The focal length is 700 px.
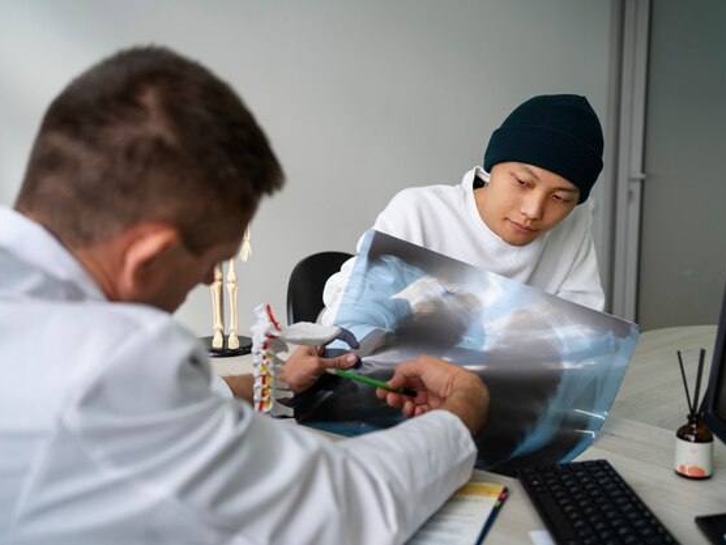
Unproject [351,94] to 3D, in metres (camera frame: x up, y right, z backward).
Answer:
(0.76, -0.05, -3.01)

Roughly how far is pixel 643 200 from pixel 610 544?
12.2 ft

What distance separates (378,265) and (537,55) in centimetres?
274

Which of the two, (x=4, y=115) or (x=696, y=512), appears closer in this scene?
(x=696, y=512)

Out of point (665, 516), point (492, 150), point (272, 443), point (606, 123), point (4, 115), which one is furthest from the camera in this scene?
point (606, 123)

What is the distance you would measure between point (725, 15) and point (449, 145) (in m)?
1.60

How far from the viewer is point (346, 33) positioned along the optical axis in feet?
9.75

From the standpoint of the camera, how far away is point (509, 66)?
362cm

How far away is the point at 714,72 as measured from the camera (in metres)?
3.65

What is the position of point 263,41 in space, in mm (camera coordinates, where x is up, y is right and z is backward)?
(903, -390, -2744)

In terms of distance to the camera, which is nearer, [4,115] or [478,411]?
[478,411]

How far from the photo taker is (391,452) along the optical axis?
2.55 feet

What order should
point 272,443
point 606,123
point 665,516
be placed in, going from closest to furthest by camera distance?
point 272,443 < point 665,516 < point 606,123

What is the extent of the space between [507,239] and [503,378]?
0.54 metres

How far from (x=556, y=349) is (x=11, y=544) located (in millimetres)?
920

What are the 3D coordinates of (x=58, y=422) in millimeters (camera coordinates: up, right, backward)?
(-115, -234, -541)

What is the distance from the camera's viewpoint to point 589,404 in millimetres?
1165

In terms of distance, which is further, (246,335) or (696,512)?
(246,335)

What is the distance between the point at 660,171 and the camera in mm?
4012

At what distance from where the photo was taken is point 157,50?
27.6 inches

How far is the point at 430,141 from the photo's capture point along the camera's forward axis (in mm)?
3321

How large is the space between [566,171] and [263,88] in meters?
1.60

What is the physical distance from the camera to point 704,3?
366cm
